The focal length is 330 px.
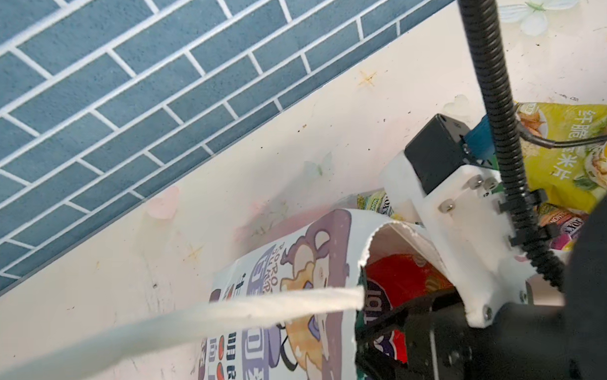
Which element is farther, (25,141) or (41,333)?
(41,333)

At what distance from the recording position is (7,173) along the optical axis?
45.2cm

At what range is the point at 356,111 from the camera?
471mm

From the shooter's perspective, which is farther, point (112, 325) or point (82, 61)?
point (112, 325)

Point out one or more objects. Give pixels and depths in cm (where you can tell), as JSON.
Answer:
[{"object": "white cord handle", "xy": [149, 336]}, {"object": "yellow packet", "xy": [586, 151], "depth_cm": 29.7}, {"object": "red packet", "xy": [405, 274]}, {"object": "purple packet", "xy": [377, 305]}]

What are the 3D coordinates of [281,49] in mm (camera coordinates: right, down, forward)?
(-25, -173, 472)

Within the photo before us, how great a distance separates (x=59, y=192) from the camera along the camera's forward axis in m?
0.50

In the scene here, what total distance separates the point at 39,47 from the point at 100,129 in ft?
0.33

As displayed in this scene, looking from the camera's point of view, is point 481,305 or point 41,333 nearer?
point 481,305

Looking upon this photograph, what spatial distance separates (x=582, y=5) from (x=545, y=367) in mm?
527

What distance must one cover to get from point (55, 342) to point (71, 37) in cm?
35.1

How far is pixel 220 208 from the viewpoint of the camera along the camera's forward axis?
18.80 inches

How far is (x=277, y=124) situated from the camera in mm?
509

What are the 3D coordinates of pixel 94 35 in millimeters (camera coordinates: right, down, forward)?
(-203, -142, 384)

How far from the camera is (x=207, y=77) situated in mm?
460

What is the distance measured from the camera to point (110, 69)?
0.41 metres

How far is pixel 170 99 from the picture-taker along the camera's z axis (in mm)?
464

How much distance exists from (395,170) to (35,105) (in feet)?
1.35
